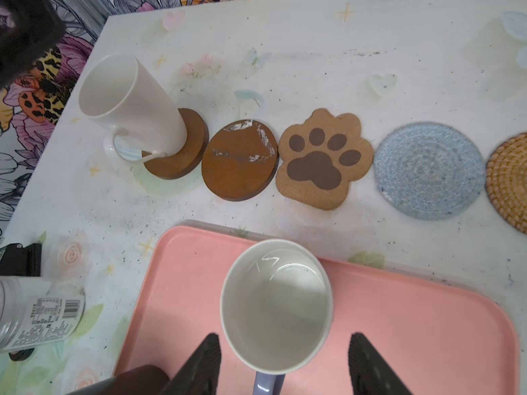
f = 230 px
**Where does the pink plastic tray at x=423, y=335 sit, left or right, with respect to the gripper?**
Right.

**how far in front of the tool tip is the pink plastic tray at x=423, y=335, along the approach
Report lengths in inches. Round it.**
Approx. 3 inches.

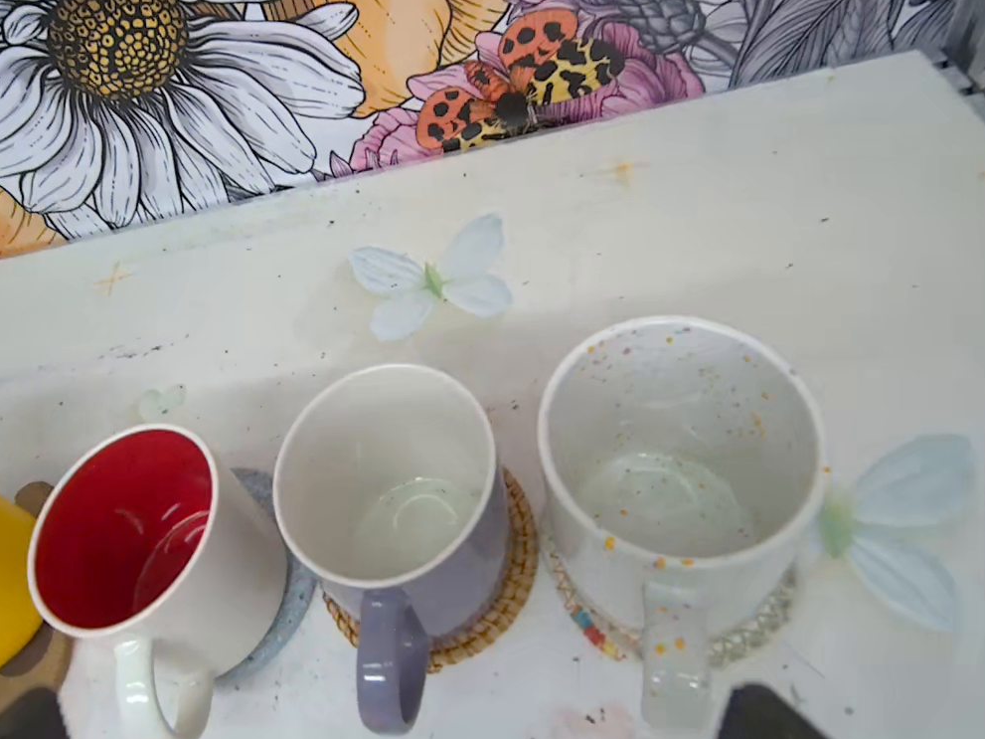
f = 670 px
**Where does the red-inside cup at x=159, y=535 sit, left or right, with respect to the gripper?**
Left.

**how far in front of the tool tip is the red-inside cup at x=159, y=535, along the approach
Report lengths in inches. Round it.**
Approx. 8 inches.

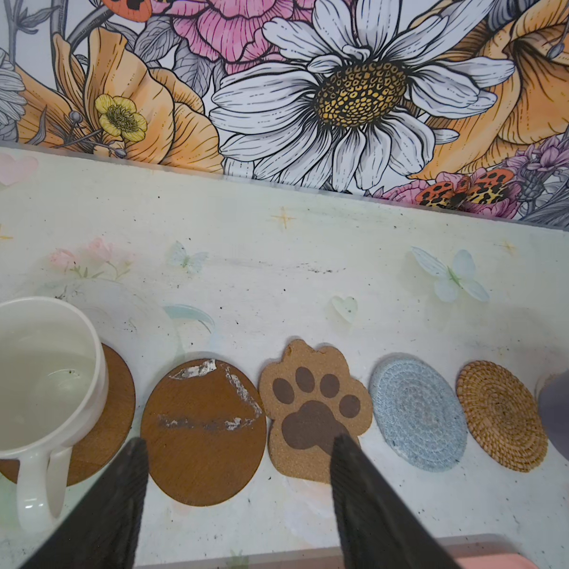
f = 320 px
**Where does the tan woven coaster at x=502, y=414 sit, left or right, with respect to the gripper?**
Right.

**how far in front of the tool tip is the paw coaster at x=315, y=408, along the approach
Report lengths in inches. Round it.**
Approx. 6 inches.

